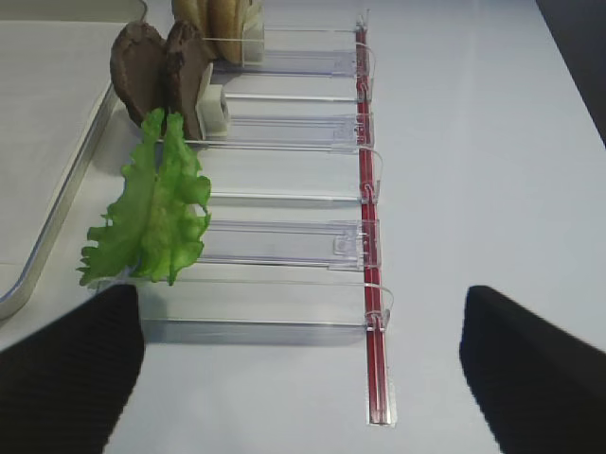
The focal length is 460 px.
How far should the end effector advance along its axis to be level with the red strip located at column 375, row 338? 14.0 centimeters
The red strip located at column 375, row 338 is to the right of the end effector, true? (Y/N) Y
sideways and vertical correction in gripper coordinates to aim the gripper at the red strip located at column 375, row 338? right: 4.6 centimeters and down: 11.5 centimeters
